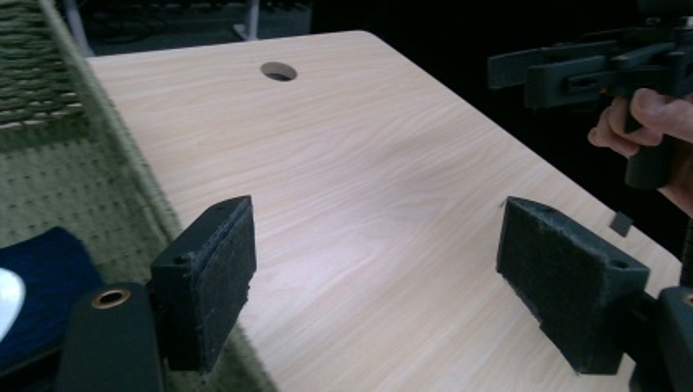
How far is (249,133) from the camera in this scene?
1.258 ft

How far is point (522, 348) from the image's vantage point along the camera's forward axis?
0.294 meters

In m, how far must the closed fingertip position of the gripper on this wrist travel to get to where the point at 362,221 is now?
0.228

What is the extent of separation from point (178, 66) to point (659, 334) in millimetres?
490

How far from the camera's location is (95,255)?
0.815 ft

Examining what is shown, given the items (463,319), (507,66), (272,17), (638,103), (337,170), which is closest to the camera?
(638,103)

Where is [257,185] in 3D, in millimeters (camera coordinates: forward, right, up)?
(337, -85, 10)

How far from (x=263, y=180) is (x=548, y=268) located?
0.960 feet

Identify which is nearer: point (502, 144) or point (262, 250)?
point (262, 250)

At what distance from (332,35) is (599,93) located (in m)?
0.488

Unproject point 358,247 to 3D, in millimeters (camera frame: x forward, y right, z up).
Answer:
(319, 11, -46)

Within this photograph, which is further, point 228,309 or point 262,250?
point 262,250

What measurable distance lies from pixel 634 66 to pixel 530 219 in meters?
0.174

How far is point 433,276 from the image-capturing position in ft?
1.051

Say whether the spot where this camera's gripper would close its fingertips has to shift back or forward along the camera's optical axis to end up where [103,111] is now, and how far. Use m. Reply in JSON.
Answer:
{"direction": "forward", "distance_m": 0.076}

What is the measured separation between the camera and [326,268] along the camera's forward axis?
0.970 feet

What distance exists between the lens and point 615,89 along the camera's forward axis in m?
0.211

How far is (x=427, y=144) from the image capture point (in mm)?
458

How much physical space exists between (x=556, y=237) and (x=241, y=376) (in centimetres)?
11.5

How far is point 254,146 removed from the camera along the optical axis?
1.222 feet

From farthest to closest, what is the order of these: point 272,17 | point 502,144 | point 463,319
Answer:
point 272,17, point 502,144, point 463,319

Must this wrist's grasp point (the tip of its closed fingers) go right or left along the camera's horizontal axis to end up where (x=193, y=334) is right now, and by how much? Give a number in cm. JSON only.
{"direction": "left", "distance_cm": 3.8}

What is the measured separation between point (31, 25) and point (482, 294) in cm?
42.4

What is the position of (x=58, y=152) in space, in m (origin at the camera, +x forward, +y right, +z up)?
(0.297, -0.244, 0.037)

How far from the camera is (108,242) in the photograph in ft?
0.844

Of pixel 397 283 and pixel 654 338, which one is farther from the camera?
pixel 397 283

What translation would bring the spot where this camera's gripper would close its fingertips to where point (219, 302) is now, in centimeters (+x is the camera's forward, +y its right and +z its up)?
(-3.9, -3.6, -1.5)
